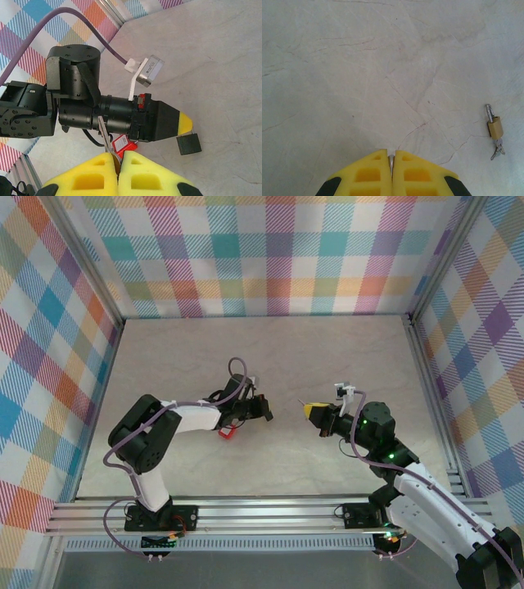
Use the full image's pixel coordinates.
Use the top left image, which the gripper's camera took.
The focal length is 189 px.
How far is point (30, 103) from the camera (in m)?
0.249
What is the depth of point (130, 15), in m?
0.855
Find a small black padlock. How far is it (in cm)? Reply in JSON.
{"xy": [188, 144], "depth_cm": 29.8}
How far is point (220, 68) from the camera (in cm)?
36.2
